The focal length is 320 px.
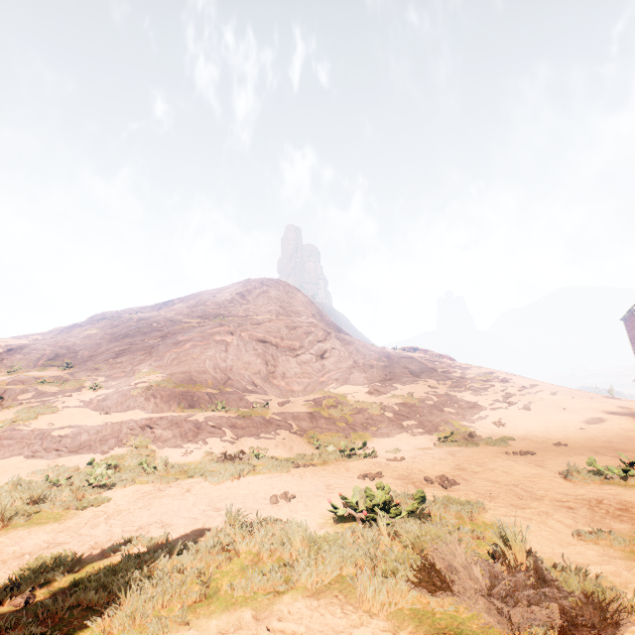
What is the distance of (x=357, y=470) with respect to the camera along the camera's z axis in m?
8.81

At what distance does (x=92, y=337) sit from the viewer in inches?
1188

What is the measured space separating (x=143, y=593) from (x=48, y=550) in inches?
90.9

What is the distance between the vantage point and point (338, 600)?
2631mm

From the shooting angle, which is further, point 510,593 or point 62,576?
point 62,576

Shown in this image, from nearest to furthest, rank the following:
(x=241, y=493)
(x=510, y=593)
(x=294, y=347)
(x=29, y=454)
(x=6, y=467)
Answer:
(x=510, y=593) < (x=241, y=493) < (x=6, y=467) < (x=29, y=454) < (x=294, y=347)

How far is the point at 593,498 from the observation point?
5.42 m

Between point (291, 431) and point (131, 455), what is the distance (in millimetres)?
6251

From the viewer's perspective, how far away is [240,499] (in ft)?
20.6

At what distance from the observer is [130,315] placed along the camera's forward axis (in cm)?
4031

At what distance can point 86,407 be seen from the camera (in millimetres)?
15664

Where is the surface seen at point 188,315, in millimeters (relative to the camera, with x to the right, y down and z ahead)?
(-14860, -285, 36438)

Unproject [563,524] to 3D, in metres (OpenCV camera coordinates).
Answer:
(3.35, 2.82, 4.33)

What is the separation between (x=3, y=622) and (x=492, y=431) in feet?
56.7

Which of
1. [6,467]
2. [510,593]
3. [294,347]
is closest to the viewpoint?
[510,593]

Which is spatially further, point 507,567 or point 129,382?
point 129,382

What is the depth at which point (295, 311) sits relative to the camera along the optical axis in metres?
41.6

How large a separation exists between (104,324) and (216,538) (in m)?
39.0

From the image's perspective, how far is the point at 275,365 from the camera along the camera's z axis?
78.4 ft

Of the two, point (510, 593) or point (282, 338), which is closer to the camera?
point (510, 593)

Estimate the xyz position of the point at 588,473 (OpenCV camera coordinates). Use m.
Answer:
(5.51, 3.17, 6.45)

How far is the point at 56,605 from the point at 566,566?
15.4ft

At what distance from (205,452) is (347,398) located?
384 inches
